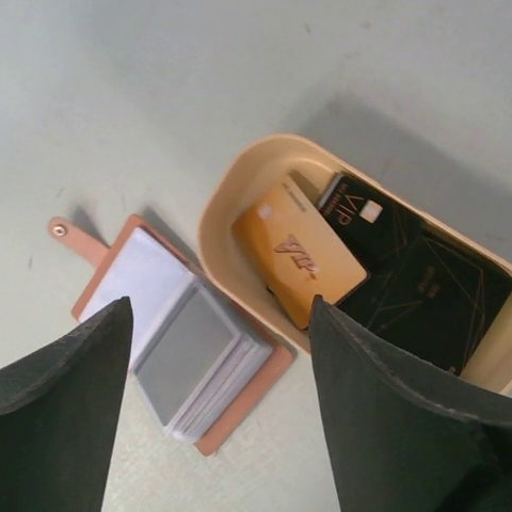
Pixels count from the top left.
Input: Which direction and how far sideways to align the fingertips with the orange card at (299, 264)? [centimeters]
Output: 4.8 cm right
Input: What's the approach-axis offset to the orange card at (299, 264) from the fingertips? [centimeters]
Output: 9.5 cm
